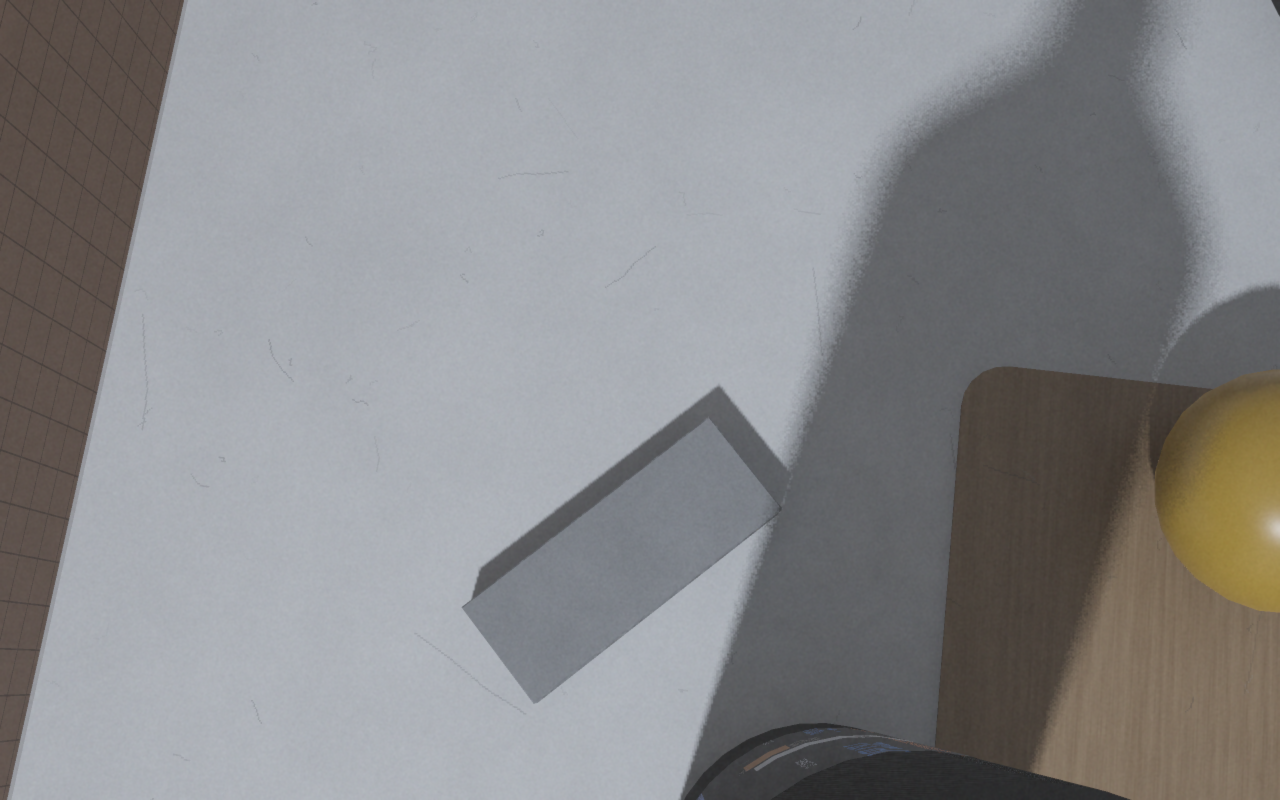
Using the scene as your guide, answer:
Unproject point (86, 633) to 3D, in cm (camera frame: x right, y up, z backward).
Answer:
(-15.8, -6.7, -42.4)

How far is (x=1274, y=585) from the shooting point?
1.245 feet

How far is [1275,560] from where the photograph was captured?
375 mm

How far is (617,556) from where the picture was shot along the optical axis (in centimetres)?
41.1

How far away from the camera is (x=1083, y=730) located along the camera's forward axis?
0.42 meters

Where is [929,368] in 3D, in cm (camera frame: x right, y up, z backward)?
(8.5, 0.9, -43.8)

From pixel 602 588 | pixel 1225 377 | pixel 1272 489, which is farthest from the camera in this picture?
pixel 1225 377

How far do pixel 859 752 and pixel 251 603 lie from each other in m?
0.21

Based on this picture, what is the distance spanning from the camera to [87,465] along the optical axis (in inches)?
17.05

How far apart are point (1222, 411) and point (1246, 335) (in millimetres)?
63

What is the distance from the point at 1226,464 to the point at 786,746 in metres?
0.14

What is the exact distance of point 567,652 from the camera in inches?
16.01

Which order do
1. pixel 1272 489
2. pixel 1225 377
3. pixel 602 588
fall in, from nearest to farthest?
pixel 1272 489 < pixel 602 588 < pixel 1225 377

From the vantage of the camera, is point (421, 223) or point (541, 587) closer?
point (541, 587)

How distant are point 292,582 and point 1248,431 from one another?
263mm

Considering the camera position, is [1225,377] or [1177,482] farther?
[1225,377]

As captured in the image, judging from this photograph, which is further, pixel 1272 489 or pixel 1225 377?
pixel 1225 377

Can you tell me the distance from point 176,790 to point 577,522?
13.5 centimetres

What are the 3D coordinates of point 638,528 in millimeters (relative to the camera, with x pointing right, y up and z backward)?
(0, -36, -413)

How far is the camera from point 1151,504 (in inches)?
16.89

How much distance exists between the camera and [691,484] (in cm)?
41.5

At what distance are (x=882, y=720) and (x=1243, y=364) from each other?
0.491ft

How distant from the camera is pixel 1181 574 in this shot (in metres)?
0.42
